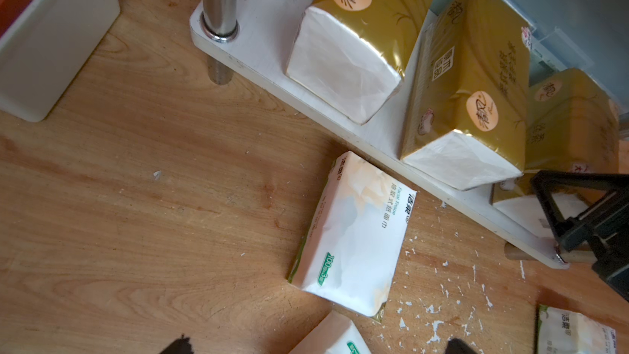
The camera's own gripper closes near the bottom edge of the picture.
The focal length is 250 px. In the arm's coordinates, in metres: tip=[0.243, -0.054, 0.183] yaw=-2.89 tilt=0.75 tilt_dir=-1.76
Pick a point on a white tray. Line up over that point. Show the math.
White tray: pixel (271, 8)
Spot straight below the gripper: (252, 295)
Gap right in the image: about -0.003 m
Gap up in the image: about 0.241 m
Image right, in the arm's axes = (cos(yaw), sin(yaw)) = (cos(-2.89), sin(-2.89)) = (-0.969, -0.249)
Image up, in the arm's axes = (-sin(yaw), cos(yaw)) = (0.249, -0.969)
Move = gap right * image right + gap up * image up = -0.003 * (-0.969, -0.249) + 0.241 * (0.249, -0.969) = (0.063, -0.233) m
New position = tip + move = (0.243, -0.054) + (0.063, -0.233) = (0.306, -0.287) m
Distance to move = sqrt(0.063^2 + (-0.233)^2) = 0.241 m
Lined up to begin with (within 0.02 m)? 0.241 >= 0.02, so no
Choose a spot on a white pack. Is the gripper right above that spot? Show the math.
White pack: pixel (344, 268)
Spot straight below the gripper: (252, 295)
Gap right in the image: about 0.072 m
Gap up in the image: about 0.025 m
Image right, in the arm's axes = (cos(yaw), sin(yaw)) = (cos(-2.89), sin(-2.89)) = (-0.969, -0.249)
Image up, in the arm's axes = (-sin(yaw), cos(yaw)) = (0.249, -0.969)
Move = gap right * image right + gap up * image up = 0.072 * (-0.969, -0.249) + 0.025 * (0.249, -0.969) = (-0.064, -0.042) m
New position = tip + move = (0.243, -0.054) + (-0.064, -0.042) = (0.179, -0.096) m
Distance to move = sqrt((-0.064)^2 + (-0.042)^2) = 0.077 m
Lined up (within 0.02 m)? 0.077 >= 0.02, so no
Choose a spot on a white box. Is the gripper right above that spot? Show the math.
White box: pixel (22, 77)
Spot straight below the gripper: (252, 295)
Gap right in the image: about -0.170 m
Gap up in the image: about 0.148 m
Image right, in the arm's axes = (cos(yaw), sin(yaw)) = (cos(-2.89), sin(-2.89)) = (-0.969, -0.249)
Image up, in the arm's axes = (-sin(yaw), cos(yaw)) = (0.249, -0.969)
Move = gap right * image right + gap up * image up = -0.170 * (-0.969, -0.249) + 0.148 * (0.249, -0.969) = (0.202, -0.101) m
New position = tip + move = (0.243, -0.054) + (0.202, -0.101) = (0.445, -0.155) m
Distance to move = sqrt(0.202^2 + (-0.101)^2) = 0.226 m
Lined up (within 0.02 m)? 0.226 >= 0.02, so no
